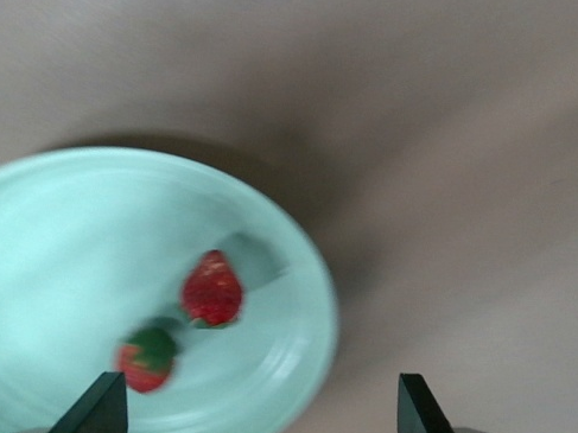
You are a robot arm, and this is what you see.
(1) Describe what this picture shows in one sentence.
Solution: Two strawberries sit on a light turquoise plate on a greyish-brown surface, with two dark gripper fingers showing at the bottom edge.
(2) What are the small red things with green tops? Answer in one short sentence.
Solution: They are strawberries.
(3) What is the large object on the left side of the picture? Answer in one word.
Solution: Plate
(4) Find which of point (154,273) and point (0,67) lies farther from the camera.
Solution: point (154,273)
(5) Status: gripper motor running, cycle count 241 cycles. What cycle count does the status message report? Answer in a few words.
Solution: 241 cycles
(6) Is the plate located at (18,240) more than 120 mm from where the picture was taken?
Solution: yes
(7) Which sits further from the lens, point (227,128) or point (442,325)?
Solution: point (442,325)
